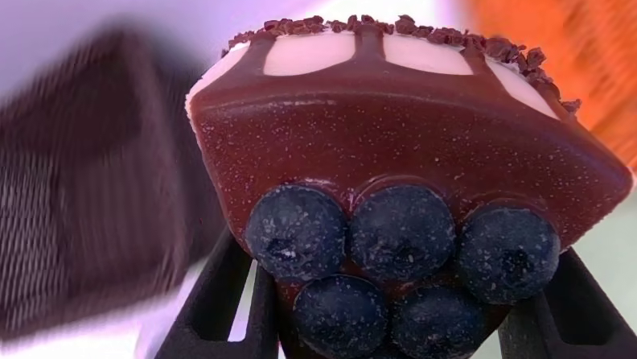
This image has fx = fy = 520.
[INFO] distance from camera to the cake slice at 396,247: 7.2 cm.
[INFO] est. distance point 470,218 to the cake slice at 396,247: 1.2 cm.
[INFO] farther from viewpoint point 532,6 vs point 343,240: Point 532,6.
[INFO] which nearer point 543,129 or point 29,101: Point 543,129.
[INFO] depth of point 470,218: 7.5 cm.
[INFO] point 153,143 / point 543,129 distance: 30.9 cm.
